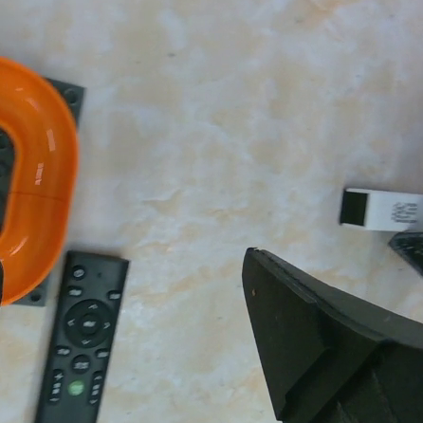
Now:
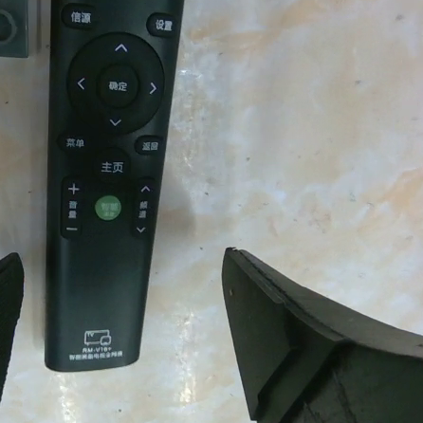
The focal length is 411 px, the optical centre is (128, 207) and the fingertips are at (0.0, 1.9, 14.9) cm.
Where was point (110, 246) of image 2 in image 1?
[73, 411]
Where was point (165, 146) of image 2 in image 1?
[110, 352]
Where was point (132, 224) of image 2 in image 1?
[88, 399]
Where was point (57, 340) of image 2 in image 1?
out of view
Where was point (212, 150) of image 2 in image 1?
[137, 353]
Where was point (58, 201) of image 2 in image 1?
[48, 383]
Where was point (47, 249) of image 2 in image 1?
[37, 410]
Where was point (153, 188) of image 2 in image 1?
[102, 377]
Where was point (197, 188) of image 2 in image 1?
[128, 375]
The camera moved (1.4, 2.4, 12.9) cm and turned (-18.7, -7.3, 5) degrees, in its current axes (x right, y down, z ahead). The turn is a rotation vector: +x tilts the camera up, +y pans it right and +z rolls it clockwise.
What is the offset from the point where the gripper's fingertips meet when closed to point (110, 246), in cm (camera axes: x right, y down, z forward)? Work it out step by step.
In image 1: (73, 411)
Lens distortion: small
Corrected for the turn = (73, 411) rotated by (18.7, 7.3, -5) degrees = (139, 263)
Shift in x = 139 − 110 = 29 px
Pixels from centre = 139 − 128 = 11 px
Depth = (focal length × move right − pixels from centre × move ahead) ÷ shift = (411 × 1.4 − 11 × 12.9) ÷ 29 = (575.4 − 141.9) ÷ 29 = 433.5 ÷ 29 = 14.9 cm
Right of the camera = (x − centre x) × depth ÷ focal length = (110 − 128) × 14.9 ÷ 411 = -0.7 cm
Down from the camera = (y − centre y) × depth ÷ focal length = (246 − 207) × 14.9 ÷ 411 = 1.4 cm
Offset = (right, down, depth) − fingertips = (-0.7, 1.4, 14.9) − (0.0, 1.9, 14.9) = (-0.7, -0.5, 0.0) cm
Between the fingers? yes
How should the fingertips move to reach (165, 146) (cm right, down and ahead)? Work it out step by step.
In image 1: (110, 352)
Lens distortion: small
Corrected for the turn = (110, 352) rotated by (18.7, 7.3, -5) degrees = (169, 211)
Shift in y = 211 − 146 = 65 px
Pixels from centre = 211 − 207 = 4 px
Depth = (focal length × move down − pixels from centre × move ahead) ÷ shift = (411 × 2.4 − 4 × 12.9) ÷ 65 = (986.4 − 51.6) ÷ 65 = 934.8 ÷ 65 = 14.4 cm
Right of the camera = (x − centre x) × depth ÷ focal length = (165 − 128) × 14.4 ÷ 411 = 1.3 cm
Down from the camera = (y − centre y) × depth ÷ focal length = (146 − 207) × 14.4 ÷ 411 = -2.1 cm
Offset = (right, down, depth) − fingertips = (1.3, -2.1, 14.4) − (0.0, 1.9, 14.9) = (1.3, -4.0, -0.5) cm
Between the fingers? no
